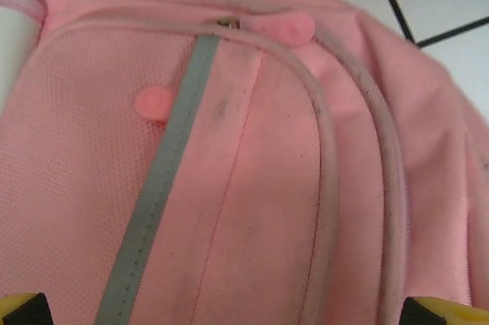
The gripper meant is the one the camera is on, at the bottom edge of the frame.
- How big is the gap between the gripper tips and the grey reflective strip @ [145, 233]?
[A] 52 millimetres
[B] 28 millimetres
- [A] 52 millimetres
